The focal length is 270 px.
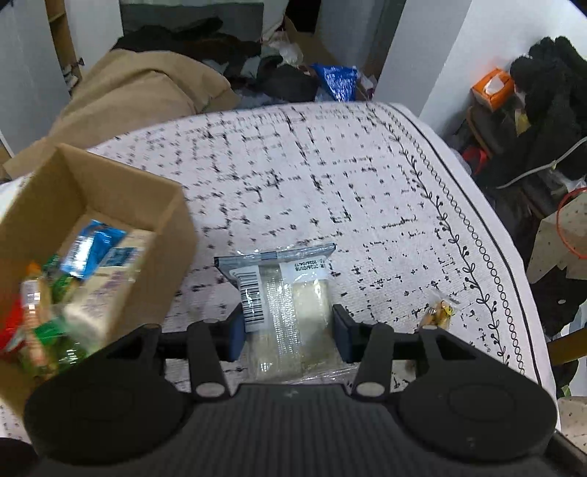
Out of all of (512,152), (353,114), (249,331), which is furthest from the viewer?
(512,152)

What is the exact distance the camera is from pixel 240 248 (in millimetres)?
267

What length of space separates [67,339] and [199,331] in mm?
147

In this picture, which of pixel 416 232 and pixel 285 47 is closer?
pixel 416 232

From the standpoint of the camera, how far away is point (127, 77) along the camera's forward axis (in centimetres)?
50.6

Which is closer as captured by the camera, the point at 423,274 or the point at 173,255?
the point at 173,255

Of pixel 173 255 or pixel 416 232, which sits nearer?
pixel 173 255

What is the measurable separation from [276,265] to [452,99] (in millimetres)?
871

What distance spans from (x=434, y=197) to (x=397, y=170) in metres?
0.063

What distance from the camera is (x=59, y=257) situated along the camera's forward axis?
208 mm

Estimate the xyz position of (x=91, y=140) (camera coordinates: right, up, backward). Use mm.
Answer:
(-372, 193, -383)

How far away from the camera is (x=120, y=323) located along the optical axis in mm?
132

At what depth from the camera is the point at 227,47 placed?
1.044 m

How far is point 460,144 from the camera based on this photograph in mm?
711

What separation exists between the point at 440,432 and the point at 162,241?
0.570ft

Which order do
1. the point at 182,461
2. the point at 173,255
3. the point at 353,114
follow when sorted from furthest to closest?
the point at 353,114, the point at 173,255, the point at 182,461

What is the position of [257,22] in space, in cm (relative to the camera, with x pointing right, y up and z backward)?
(-20.6, 139.1, -129.5)

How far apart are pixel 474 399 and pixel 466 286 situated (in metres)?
0.277

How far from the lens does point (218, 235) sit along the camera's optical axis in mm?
271

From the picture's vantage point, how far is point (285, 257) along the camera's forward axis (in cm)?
12.9

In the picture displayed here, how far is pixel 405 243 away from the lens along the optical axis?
28.8 cm

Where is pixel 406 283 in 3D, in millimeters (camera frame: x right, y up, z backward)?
(120, -41, -261)

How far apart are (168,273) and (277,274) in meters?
0.104
